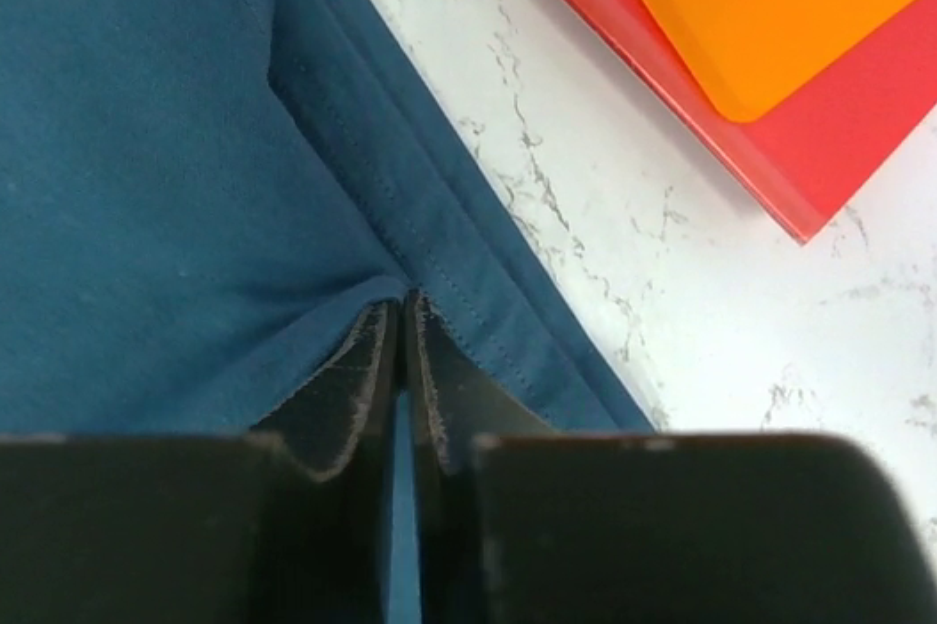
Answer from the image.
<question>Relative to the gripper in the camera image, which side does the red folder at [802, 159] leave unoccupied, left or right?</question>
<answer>left</answer>
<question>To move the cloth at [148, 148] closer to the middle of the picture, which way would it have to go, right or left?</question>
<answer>right</answer>
